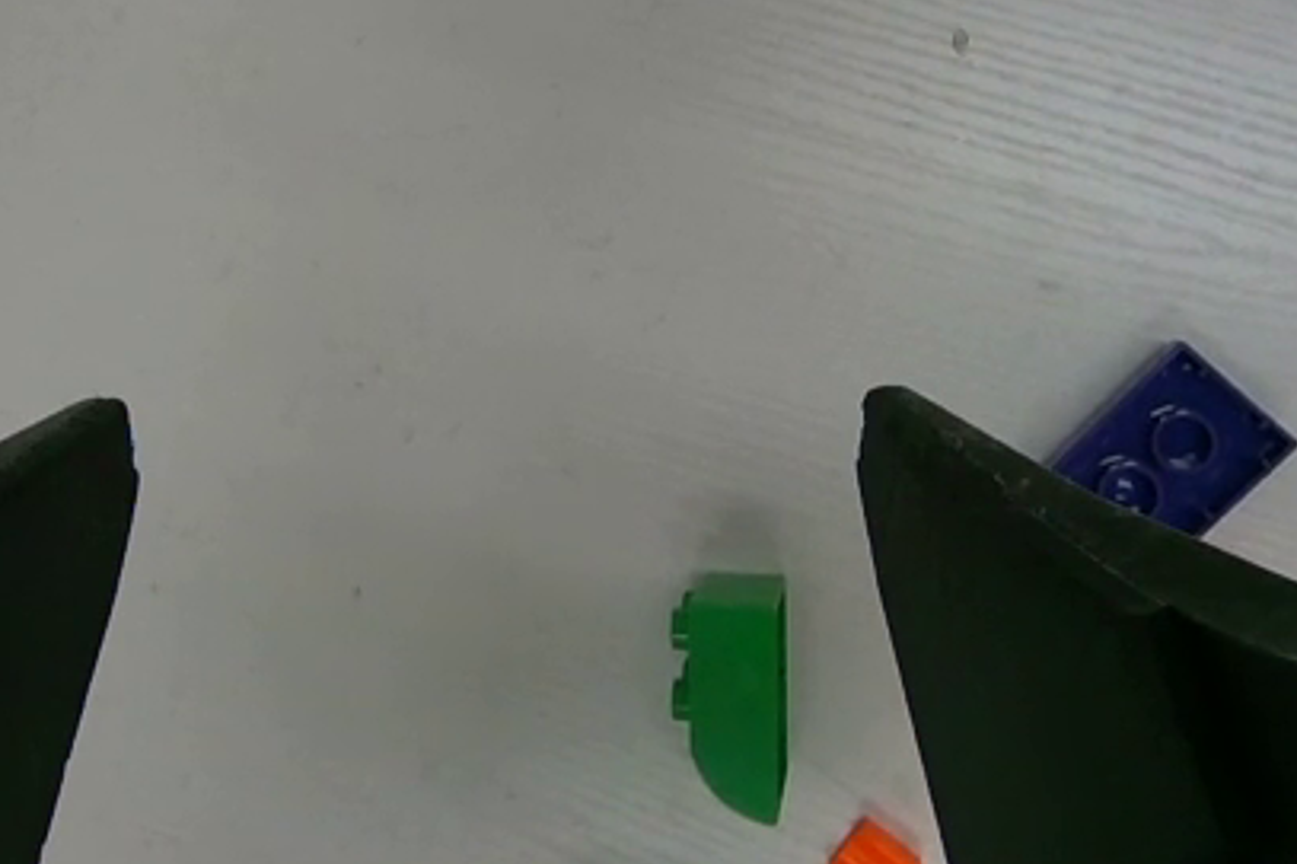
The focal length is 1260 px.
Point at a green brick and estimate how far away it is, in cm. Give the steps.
Location: (734, 690)
Endpoints: (729, 572), (729, 808)
Span in the image = 808 - 572 = 236 px
Actual span: about 5.1 cm
Distance from the camera = focal length * actual span / span in the image = 1260 * 5.1 / 236 = 27.2 cm
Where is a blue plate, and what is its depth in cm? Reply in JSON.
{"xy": [1167, 441], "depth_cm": 27.3}
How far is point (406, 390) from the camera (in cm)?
32.7
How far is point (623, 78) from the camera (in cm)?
31.4
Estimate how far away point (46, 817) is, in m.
0.12
